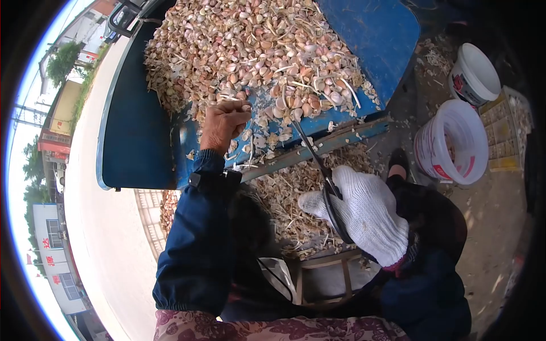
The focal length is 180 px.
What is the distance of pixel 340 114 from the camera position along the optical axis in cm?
34.0

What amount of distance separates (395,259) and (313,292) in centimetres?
73.3

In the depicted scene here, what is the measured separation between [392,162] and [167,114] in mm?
893

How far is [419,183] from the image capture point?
21.86 inches

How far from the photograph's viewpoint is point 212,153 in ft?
0.93

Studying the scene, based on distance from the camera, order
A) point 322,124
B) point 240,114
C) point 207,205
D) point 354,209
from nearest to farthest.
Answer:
point 354,209, point 207,205, point 240,114, point 322,124

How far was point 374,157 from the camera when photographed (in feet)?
2.10

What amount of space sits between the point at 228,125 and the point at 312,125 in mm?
177

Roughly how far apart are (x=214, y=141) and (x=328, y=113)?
24.1cm

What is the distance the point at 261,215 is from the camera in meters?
0.77

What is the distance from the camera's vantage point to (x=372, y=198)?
0.543 ft

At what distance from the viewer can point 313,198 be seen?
183 mm

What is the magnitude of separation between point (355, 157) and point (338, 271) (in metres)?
0.51

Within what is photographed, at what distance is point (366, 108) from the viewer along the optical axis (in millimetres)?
319

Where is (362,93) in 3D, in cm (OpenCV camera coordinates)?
(19.7, -17.9, 32.2)

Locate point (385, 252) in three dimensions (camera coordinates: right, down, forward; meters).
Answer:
(0.122, 0.086, 0.147)

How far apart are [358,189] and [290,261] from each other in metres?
0.63

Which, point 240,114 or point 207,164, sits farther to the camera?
point 240,114

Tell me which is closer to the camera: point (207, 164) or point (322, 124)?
point (207, 164)

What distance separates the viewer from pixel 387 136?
23.93 inches

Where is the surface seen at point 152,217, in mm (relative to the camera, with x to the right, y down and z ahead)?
(-631, 227, 738)

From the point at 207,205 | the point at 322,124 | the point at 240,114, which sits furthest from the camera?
the point at 322,124
